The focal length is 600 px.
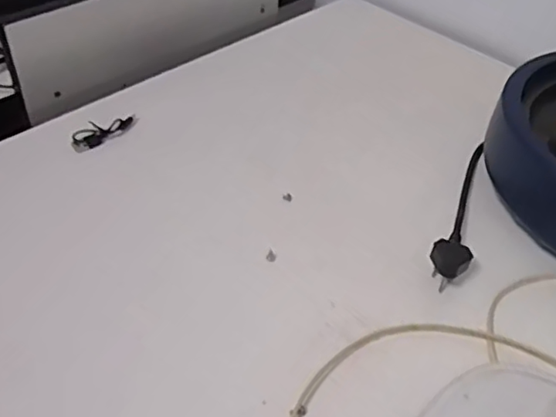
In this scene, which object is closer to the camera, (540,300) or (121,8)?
(540,300)

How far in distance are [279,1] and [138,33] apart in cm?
25.2

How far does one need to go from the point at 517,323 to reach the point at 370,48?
333 mm

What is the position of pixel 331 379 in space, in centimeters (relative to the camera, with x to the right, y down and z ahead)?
(3.8, 12.1, 42.8)

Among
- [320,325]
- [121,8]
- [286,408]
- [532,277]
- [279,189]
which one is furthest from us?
[121,8]

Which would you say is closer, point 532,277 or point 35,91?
point 532,277

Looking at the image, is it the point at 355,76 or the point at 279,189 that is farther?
the point at 355,76

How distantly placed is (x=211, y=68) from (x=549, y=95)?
14.89 inches

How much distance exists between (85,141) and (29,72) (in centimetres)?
11.3

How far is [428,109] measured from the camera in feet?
2.034

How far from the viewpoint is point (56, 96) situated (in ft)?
2.230

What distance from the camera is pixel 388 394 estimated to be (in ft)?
1.410

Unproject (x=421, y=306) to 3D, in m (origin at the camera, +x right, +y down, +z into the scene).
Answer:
(0.115, 0.079, 0.481)

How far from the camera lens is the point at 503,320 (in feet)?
1.566

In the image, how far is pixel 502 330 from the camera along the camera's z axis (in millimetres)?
472

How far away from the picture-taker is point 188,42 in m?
0.779

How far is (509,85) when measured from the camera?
57.1 centimetres

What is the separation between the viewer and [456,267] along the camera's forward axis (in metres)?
0.470

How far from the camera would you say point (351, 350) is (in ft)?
1.444

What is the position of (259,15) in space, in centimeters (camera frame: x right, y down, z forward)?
(-2.5, -27.4, 84.4)

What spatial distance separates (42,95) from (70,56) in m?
0.052

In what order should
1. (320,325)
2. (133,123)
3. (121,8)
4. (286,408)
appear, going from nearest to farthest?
(286,408), (320,325), (133,123), (121,8)

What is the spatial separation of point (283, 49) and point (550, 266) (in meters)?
0.388
